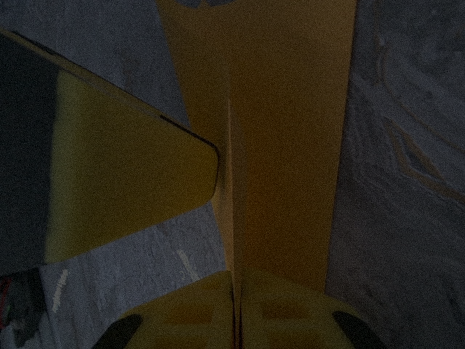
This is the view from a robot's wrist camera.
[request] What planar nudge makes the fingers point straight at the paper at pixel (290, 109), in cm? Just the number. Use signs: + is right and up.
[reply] [1.9, 5.0]
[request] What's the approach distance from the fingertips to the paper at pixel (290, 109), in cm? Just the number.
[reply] 2.9
